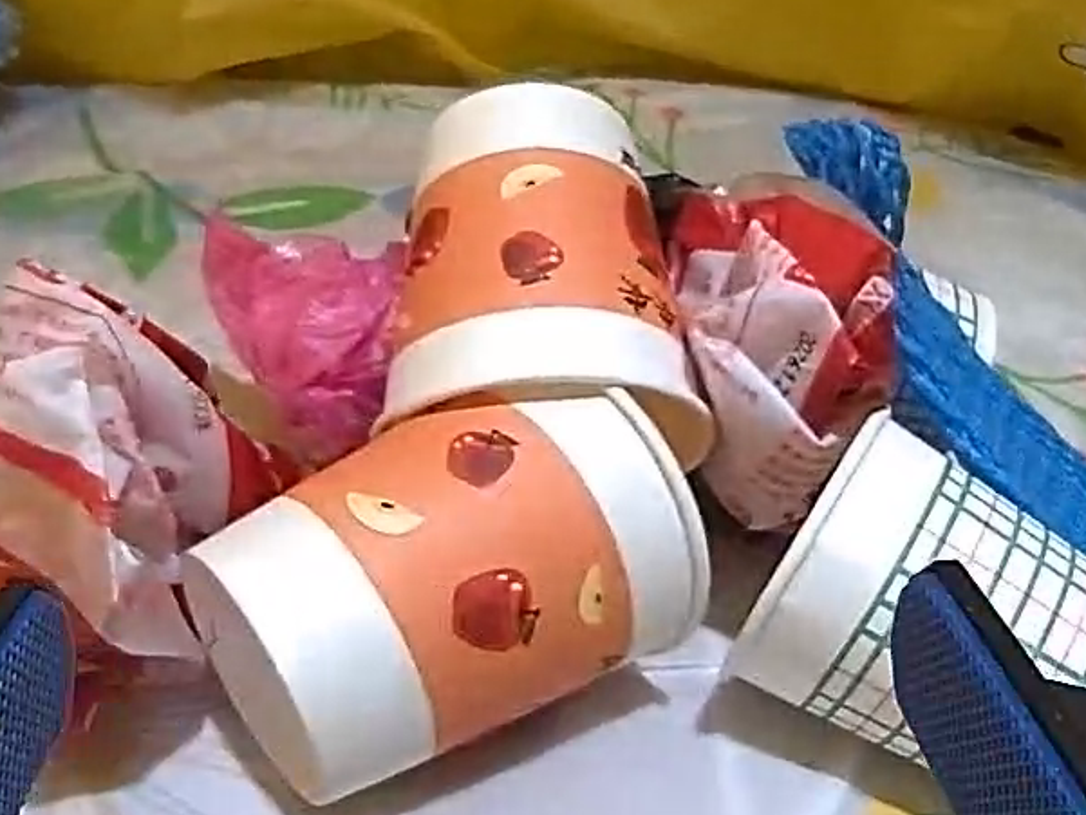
What gripper opening do I need for the orange apple-print cup at (461,573)? Give it in millimeters.

57

How long is the orange apple-print cup at (461,573) from one end to the other? Give it in millimeters.

91

